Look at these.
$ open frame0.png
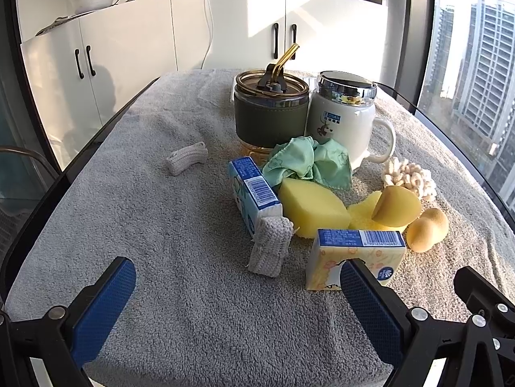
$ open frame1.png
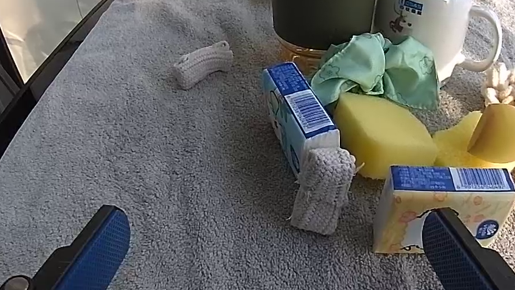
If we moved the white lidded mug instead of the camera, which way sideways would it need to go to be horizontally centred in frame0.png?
left
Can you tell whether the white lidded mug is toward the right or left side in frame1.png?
right
